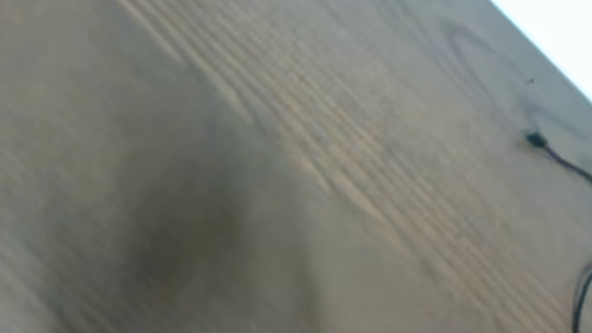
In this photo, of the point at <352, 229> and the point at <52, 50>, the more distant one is the point at <352, 229>.
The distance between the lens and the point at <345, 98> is 438 mm.
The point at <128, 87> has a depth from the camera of 348 mm.
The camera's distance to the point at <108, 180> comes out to 319 mm.
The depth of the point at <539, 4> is 592 mm.
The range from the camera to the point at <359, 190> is 408 mm.
